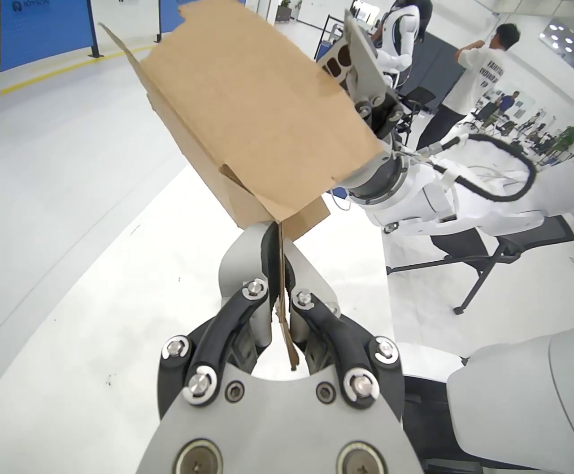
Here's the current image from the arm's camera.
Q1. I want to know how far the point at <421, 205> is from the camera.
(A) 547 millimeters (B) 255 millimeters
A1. (B) 255 millimeters

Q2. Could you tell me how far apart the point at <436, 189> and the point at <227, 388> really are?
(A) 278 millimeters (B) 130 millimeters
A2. (A) 278 millimeters

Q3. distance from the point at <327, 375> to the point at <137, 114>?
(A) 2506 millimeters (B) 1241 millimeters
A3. (A) 2506 millimeters

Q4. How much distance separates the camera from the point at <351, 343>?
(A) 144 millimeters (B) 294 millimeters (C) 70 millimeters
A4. (C) 70 millimeters

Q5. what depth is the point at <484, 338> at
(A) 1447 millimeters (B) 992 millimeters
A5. (A) 1447 millimeters

